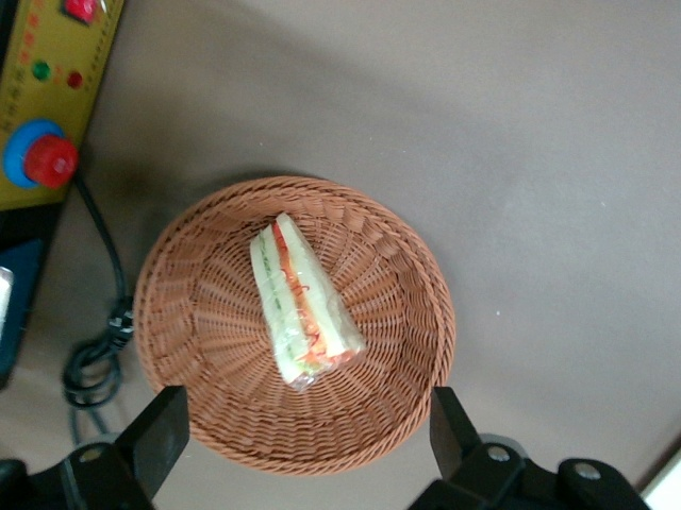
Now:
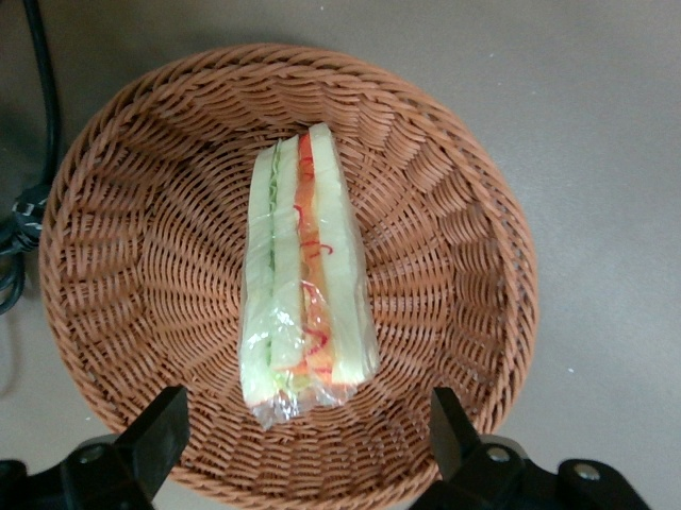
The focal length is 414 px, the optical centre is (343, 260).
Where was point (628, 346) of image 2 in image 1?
[527, 286]
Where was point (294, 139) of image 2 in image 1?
[269, 227]
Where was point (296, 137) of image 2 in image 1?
[270, 225]
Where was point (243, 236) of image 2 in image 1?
[256, 295]
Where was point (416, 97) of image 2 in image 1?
[329, 187]
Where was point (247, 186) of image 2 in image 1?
[249, 263]
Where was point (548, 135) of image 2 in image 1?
[422, 173]
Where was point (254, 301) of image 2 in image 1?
[274, 329]
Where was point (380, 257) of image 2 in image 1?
[346, 280]
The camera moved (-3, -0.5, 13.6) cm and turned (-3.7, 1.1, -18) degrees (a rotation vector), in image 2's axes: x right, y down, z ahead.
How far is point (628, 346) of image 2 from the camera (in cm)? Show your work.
Match in image 1: (527, 286)
Lens distortion: small
With the camera's turn undone = (527, 286) rotated by (3.7, -1.1, 18) degrees = (504, 313)
Shift in x = 504 - 628 = -124 px
Pixels from centre = 504 - 343 = 161 px
Depth = (focal length × move right - pixels from centre × move ahead) / shift = (414 × (-3) - 161 × 13.6) / (-124) = (-1242 - 2189.6) / (-124) = -3431.6 / (-124) = 27.7 cm
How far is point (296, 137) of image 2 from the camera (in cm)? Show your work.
Match in image 1: (270, 225)
Lens distortion: small
With the camera's turn undone = (270, 225) rotated by (3.7, -1.1, 18) degrees = (280, 176)
Shift in y = 176 - 137 = 39 px
Pixels from centre = 176 - 260 = -84 px
Depth = (focal length × move down - pixels from centre × move ahead) / shift = (414 × (-0.5) - (-84) × 13.6) / 39 = (-207 - (-1142.4)) / 39 = 935.4 / 39 = 24.0 cm
